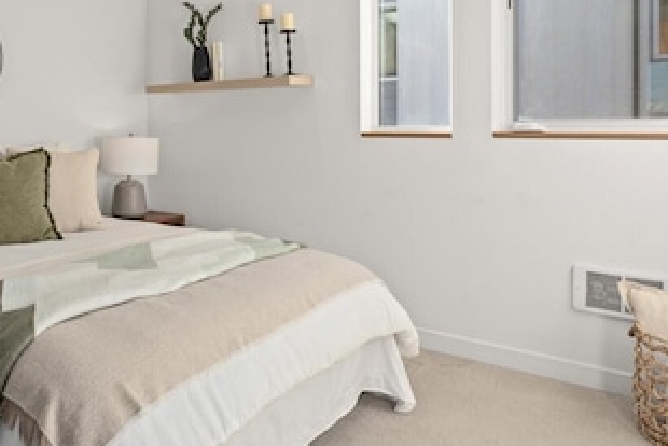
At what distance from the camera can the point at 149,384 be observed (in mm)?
1512

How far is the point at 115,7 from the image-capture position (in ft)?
12.6

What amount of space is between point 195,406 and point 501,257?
1.97m

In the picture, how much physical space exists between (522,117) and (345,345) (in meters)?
1.58

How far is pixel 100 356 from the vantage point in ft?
4.92

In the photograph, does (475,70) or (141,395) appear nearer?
(141,395)

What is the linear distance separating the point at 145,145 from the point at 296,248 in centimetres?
158

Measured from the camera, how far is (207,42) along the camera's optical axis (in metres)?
3.88

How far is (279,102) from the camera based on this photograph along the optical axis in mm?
3682

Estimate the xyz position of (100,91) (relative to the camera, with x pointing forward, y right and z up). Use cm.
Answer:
(382, -155, 86)

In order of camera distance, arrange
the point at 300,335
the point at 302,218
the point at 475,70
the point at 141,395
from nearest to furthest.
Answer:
the point at 141,395 → the point at 300,335 → the point at 475,70 → the point at 302,218

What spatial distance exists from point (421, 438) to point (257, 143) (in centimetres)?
196

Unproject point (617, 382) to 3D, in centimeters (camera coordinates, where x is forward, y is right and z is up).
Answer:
(303, 114, -64)

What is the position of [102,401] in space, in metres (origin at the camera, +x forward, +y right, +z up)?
(1.41, -0.54, -0.41)

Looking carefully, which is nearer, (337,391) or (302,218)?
(337,391)

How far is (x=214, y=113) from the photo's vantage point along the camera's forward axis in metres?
3.92

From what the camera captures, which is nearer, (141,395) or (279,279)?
(141,395)

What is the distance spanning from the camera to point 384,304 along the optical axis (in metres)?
2.56

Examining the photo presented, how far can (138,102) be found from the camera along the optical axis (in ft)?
13.6

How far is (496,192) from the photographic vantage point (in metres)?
3.16

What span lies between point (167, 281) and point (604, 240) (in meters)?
1.94

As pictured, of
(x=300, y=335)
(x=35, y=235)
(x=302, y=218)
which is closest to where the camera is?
(x=300, y=335)

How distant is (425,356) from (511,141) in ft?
3.73
